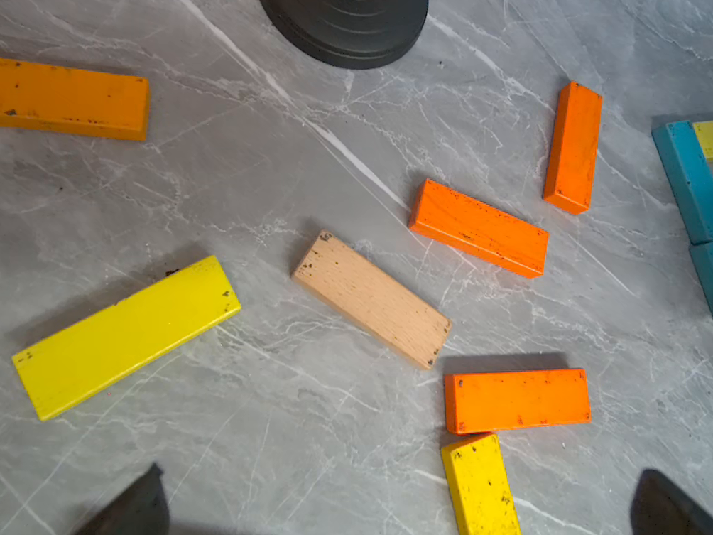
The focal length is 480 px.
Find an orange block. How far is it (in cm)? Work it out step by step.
Pixel: (37, 94)
Endpoints: (34, 129), (43, 65)
Span in the image = sqrt((43 - 34)^2 + (129 - 65)^2) = 65 px
Actual span: about 3.0 cm
Distance = focal length * actual span / span in the image = 480 * 3.0 / 65 = 22.2 cm
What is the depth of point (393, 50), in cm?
30.9
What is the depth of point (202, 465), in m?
0.23
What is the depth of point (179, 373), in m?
0.23
